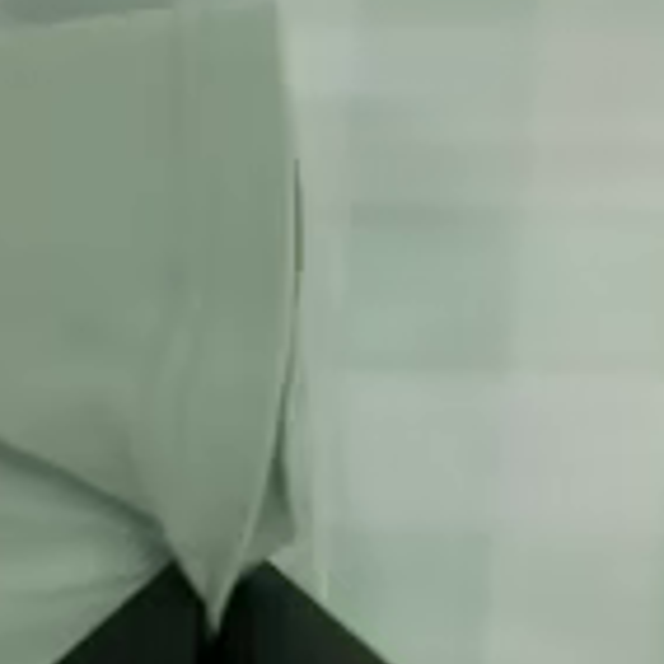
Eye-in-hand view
At what distance from the camera does point (114,72) appear?
Options: 240 mm | 338 mm
240 mm
what depth is point (334,175) at
Options: 252 mm | 371 mm
252 mm
Give me the range from the camera to point (610,123).
Options: 840 mm | 255 mm | 140 mm | 463 mm
255 mm
How far off is point (469,549) from whoever took this picture?
Options: 156 mm | 458 mm | 268 mm
268 mm
Range to point (465,348)?
Options: 463 mm | 257 mm | 142 mm
257 mm
Tell me how far into the scene point (395,502) sits, measured from the camera.
Options: 562 mm | 264 mm | 58 mm | 124 mm
264 mm
camera to point (81,123) distance pls
Options: 381 mm | 240 mm | 606 mm
240 mm
If you stretched a string from point (610,123) straight to point (469,549), how long would it be?
Options: 375 mm | 199 mm | 106 mm | 707 mm
106 mm
